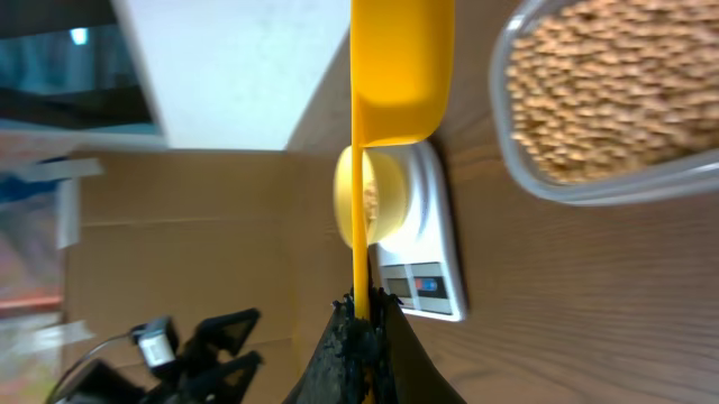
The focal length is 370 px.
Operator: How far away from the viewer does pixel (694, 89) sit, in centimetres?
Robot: It's 15.2 cm away.
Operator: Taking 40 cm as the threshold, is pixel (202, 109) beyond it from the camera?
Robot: Yep.
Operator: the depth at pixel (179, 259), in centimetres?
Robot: The camera is 105.9 cm from pixel (179, 259).
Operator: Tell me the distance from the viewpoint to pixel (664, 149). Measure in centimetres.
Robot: Maybe 15.6 cm.
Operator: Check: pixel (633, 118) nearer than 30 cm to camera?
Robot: Yep.
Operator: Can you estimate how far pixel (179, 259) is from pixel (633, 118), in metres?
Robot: 1.121 m or so.
